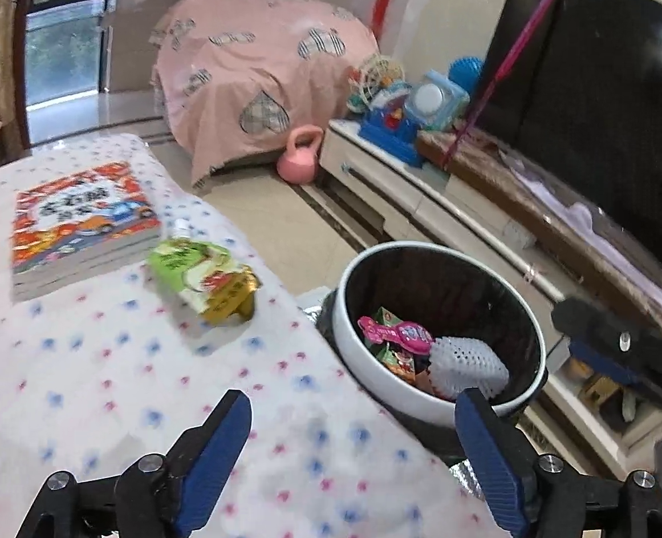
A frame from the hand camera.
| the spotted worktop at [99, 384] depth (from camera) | 20.7 centimetres. |
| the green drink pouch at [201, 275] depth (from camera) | 27.3 centimetres. |
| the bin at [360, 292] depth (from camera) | 35.5 centimetres. |
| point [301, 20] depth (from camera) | 135.3 centimetres. |
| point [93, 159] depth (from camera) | 44.5 centimetres. |
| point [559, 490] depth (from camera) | 5.5 centimetres. |
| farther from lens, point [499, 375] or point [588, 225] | Point [588, 225]. |
